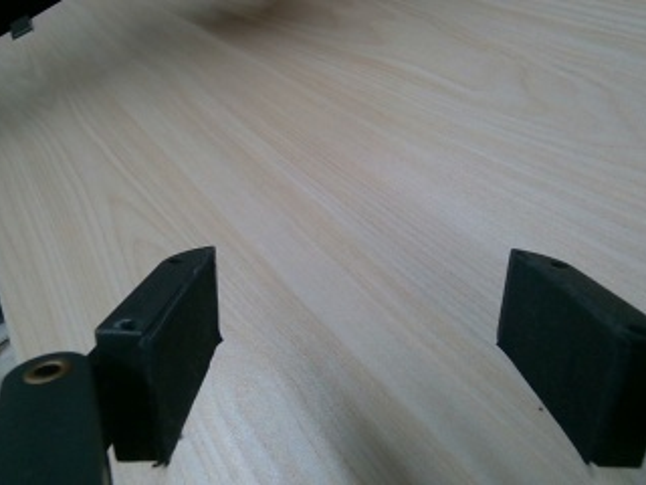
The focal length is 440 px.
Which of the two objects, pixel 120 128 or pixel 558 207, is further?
pixel 120 128

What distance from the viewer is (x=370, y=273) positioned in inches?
6.23

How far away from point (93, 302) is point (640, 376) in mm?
190

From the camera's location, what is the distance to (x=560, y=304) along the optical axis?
3.09 inches

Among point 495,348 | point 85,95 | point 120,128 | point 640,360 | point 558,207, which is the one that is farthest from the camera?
point 85,95

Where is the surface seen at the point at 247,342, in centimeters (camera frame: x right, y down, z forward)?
(-2.7, 3.5, 15.5)

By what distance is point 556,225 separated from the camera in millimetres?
150

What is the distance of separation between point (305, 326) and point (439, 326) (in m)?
0.045

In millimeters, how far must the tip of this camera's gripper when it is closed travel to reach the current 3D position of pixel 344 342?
42

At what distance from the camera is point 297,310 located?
15.7cm

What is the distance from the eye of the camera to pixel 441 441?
0.121 metres

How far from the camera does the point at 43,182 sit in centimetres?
25.4

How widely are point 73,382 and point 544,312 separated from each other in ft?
0.263

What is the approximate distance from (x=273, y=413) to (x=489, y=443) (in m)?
0.063

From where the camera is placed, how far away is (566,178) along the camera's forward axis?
0.523 ft

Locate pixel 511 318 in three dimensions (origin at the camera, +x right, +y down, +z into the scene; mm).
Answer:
(41, 16, 95)

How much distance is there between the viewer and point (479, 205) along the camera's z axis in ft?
0.535

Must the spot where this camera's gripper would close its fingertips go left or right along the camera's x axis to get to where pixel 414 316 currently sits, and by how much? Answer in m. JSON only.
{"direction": "right", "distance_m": 0.023}

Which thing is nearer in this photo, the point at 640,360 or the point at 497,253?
the point at 640,360

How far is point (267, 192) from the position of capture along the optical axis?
197 mm

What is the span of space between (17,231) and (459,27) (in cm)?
26.1

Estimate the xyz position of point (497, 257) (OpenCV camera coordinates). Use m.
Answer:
(0.059, 0.005, 0.148)

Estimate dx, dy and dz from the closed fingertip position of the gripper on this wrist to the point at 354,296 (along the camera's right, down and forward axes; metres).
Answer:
(0.004, 0.012, 0.042)

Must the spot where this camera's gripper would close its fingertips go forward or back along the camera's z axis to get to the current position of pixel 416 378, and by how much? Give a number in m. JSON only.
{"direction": "forward", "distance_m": 0.020}

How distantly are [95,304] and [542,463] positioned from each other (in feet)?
0.567

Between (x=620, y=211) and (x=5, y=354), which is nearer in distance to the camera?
(x=620, y=211)

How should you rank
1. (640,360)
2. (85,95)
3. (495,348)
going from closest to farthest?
1. (640,360)
2. (495,348)
3. (85,95)
